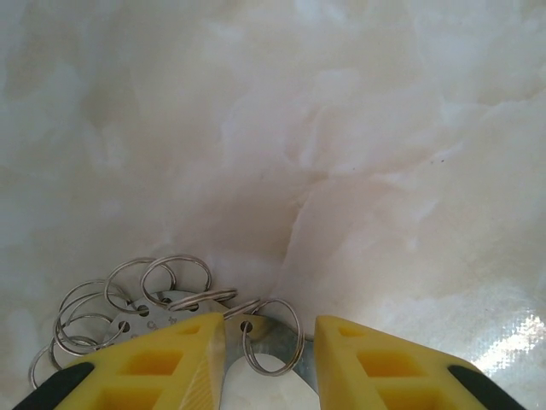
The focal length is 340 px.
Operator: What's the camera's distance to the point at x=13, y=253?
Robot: The depth is 5.0 in.
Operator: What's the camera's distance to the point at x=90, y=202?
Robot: The depth is 4.7 in.
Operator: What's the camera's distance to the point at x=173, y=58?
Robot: The depth is 4.4 in.
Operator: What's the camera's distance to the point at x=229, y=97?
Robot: The depth is 4.3 in.
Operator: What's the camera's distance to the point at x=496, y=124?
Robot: The depth is 3.9 in.
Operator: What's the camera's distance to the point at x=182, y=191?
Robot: The depth is 4.5 in.
